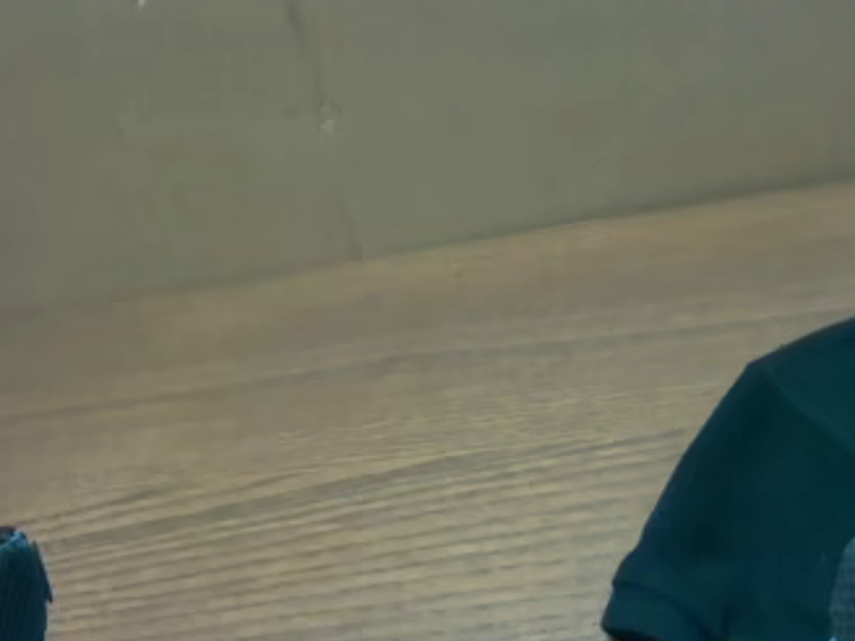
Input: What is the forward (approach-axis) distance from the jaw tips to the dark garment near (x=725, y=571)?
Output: Roughly 15.8 centimeters
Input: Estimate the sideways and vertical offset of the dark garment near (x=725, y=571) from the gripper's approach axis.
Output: 10.2 centimeters to the right, 15.3 centimeters down
